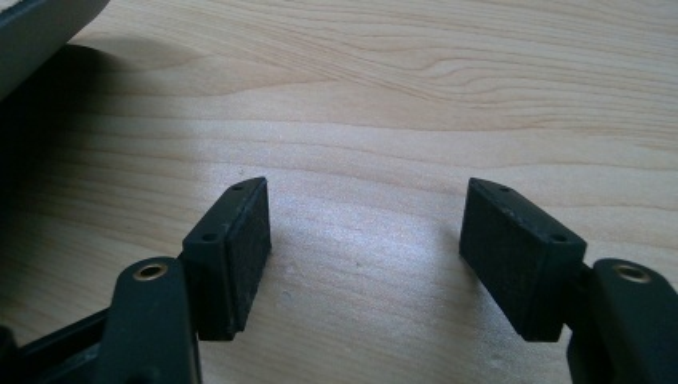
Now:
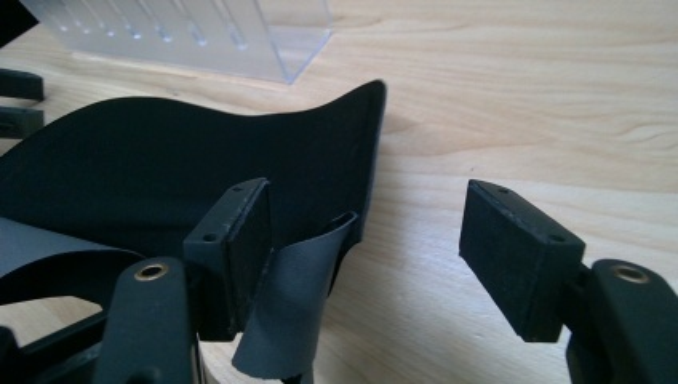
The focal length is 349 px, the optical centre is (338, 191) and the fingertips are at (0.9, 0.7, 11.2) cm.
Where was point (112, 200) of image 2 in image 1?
out of view
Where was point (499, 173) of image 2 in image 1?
[292, 115]
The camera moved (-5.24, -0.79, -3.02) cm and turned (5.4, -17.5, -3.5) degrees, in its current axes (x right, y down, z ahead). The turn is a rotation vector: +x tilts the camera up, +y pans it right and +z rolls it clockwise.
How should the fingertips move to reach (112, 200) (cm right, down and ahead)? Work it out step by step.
Same point in image 1: out of view, so can't triangulate
Depth: about 19.9 cm
Right of the camera = (x - centre x) * depth / focal length = (112 - 338) * 19.9 / 349 = -12.9 cm
Down from the camera = (y - centre y) * depth / focal length = (200 - 191) * 19.9 / 349 = 0.5 cm
Offset = (right, down, depth) - fingertips = (-12.9, 0.5, 19.9) - (0.9, 0.7, 11.2) = (-13.8, -0.2, 8.7) cm
Between the fingers? no
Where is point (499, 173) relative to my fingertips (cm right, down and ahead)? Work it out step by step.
Same point in image 1: (292, 115)
Lens distortion: small
Without the rotation = (292, 115) rotated by (-5.4, 17.5, 3.5) degrees = (403, 149)
Parallax in x = 403 - 499 = -96 px
Pixels from centre = 403 - 338 = 65 px
Depth = (focal length * move right - pixels from centre * move ahead) / parallax = (349 * (-5.24) - 65 * (-3.02)) / (-96) = (-1828.76 - (-196.3)) / (-96) = -1632.46 / (-96) = 17.0 cm
Right of the camera = (x - centre x) * depth / focal length = (499 - 338) * 17.0 / 349 = 7.8 cm
Down from the camera = (y - centre y) * depth / focal length = (173 - 191) * 17.0 / 349 = -0.9 cm
Offset = (right, down, depth) - fingertips = (7.8, -0.9, 17.0) - (0.9, 0.7, 11.2) = (6.9, -1.6, 5.8) cm
Between the fingers? no
